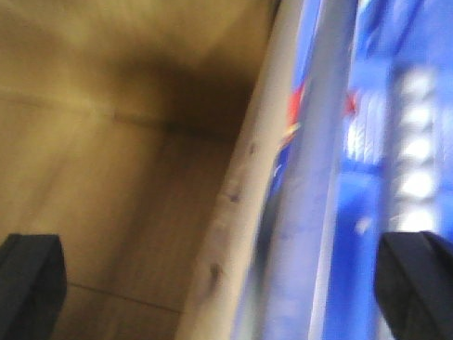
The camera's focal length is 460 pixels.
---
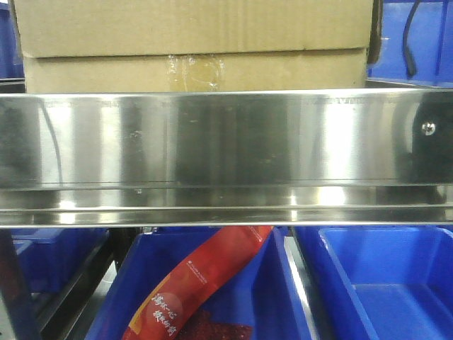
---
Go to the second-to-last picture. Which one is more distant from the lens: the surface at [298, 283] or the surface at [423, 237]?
the surface at [298, 283]

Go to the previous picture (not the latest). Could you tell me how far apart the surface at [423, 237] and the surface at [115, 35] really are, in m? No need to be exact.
approximately 0.27 meters

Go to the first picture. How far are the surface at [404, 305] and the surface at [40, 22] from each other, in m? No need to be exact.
approximately 0.31 meters

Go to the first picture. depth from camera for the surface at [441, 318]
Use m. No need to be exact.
approximately 0.09 meters

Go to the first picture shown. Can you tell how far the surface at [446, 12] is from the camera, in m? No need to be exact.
approximately 0.38 meters

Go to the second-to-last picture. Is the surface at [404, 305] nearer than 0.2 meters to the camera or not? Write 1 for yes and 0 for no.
1

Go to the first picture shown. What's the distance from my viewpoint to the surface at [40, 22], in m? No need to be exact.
approximately 0.32 meters

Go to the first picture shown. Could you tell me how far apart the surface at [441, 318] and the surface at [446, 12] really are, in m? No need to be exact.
approximately 0.36 meters

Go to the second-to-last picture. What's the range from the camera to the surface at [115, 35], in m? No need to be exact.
approximately 0.32 meters

